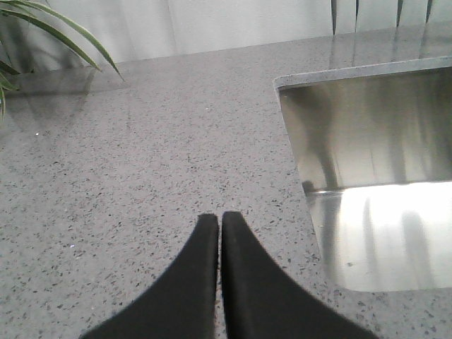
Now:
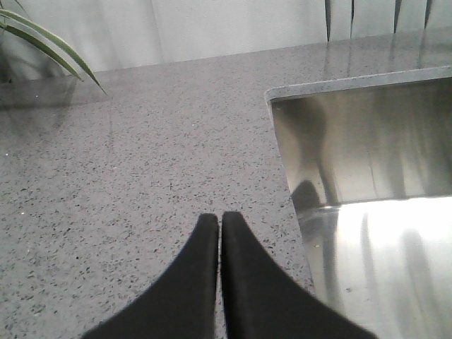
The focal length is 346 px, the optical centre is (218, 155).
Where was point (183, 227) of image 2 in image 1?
[201, 190]
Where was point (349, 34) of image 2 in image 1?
[354, 28]
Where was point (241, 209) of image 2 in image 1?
[252, 176]
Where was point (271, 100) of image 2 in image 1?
[279, 88]
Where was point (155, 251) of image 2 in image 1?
[177, 209]
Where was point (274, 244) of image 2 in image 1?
[281, 203]
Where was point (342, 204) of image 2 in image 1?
[346, 188]
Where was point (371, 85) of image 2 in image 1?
[374, 74]
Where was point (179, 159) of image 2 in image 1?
[195, 137]
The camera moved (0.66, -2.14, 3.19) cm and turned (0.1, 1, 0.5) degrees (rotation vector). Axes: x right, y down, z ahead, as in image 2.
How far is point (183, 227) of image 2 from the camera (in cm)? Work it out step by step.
In image 1: (201, 190)
Lens distortion: small
Corrected for the turn = (201, 190) rotated by (-0.1, -1, -0.5) degrees = (195, 191)
Parallax in y = 191 - 227 = -36 px
Pixels from centre = 191 - 155 = 36 px
Depth = (focal length * move down - pixels from centre * move ahead) / parallax = (346 * (-2.14) - 36 * 3.19) / (-36) = (-740.44 - 114.84) / (-36) = -855.28 / (-36) = 23.8 cm
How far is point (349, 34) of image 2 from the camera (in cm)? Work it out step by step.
In image 1: (354, 28)
Lens distortion: small
Corrected for the turn = (354, 28) rotated by (-0.1, -1, -0.5) degrees = (346, 28)
Parallax in y = 28 - 34 = -6 px, too small to triangulate
Depth by eye: about 57.1 cm
